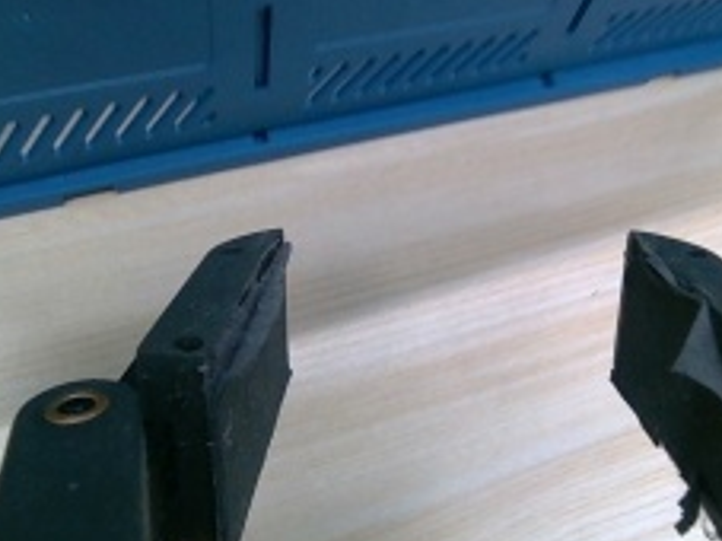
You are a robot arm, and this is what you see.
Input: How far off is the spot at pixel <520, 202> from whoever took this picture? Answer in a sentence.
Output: The estimated depth of the spot at pixel <520, 202> from the camera is 0.177 metres.
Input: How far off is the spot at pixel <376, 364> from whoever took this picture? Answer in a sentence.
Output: The estimated depth of the spot at pixel <376, 364> from the camera is 0.153 metres.
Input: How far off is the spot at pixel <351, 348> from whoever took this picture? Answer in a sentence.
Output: The estimated depth of the spot at pixel <351, 348> from the camera is 0.154 metres.
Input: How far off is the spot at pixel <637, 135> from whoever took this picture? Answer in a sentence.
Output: The estimated depth of the spot at pixel <637, 135> from the camera is 0.193 metres.
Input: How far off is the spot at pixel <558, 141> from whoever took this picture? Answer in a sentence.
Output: The estimated depth of the spot at pixel <558, 141> from the camera is 0.187 metres.
